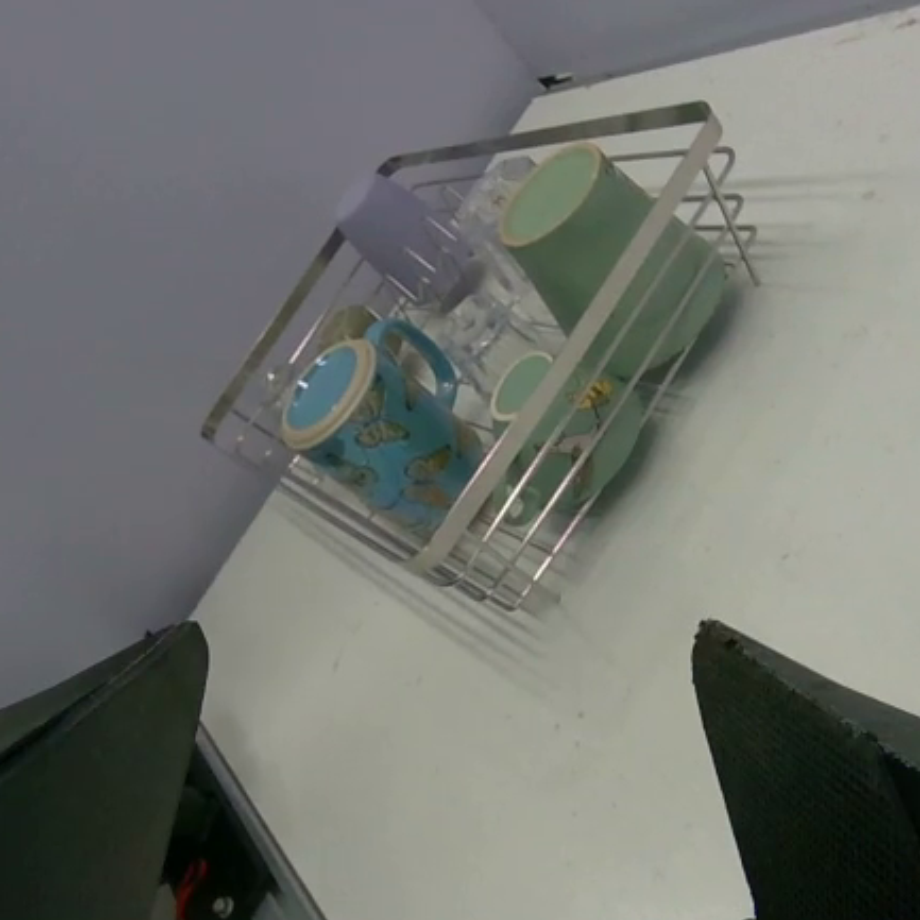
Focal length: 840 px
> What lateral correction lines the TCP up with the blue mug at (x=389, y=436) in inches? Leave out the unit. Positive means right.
-1.5
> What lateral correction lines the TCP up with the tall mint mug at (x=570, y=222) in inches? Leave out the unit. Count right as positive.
2.5
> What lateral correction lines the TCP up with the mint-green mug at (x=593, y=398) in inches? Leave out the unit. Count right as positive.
3.0
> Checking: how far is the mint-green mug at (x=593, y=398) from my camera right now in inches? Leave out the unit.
17.8
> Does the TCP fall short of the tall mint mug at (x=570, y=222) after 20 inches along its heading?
No.
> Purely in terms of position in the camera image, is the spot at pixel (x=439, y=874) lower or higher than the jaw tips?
Lower.
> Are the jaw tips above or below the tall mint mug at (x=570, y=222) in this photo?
Below.
